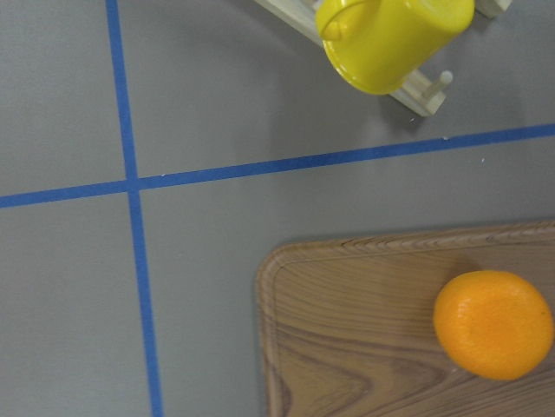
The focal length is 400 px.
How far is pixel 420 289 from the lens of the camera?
324 millimetres

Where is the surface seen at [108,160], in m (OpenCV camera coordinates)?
(-0.145, -0.043, 0.346)

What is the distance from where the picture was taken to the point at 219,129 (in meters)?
0.344

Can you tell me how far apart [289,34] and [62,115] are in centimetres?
20.6

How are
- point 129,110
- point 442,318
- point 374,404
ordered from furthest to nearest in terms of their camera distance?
point 129,110
point 374,404
point 442,318

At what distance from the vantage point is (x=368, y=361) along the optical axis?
1.062 feet

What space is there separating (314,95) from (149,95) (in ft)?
0.462

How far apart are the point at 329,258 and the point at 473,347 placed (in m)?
0.118

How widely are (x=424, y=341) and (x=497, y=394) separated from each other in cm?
7.2

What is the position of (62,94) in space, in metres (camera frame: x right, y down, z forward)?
(-0.185, -0.100, 0.347)

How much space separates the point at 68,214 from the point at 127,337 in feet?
0.383

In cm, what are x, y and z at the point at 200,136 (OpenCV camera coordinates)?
(-6.6, -6.3, 34.4)

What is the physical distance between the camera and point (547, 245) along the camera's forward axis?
32.3cm

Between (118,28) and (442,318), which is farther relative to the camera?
(118,28)

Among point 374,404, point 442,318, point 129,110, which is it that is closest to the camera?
point 442,318

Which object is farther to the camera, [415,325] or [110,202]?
[110,202]

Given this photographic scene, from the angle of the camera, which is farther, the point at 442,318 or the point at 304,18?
the point at 304,18

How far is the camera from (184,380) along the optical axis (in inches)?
13.41

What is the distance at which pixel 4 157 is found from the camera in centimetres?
34.8

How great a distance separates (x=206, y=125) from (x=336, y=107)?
111 millimetres

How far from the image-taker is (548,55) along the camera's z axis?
1.111ft

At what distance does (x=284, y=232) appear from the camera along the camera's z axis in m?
0.341

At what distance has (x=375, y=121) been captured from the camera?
13.41 inches
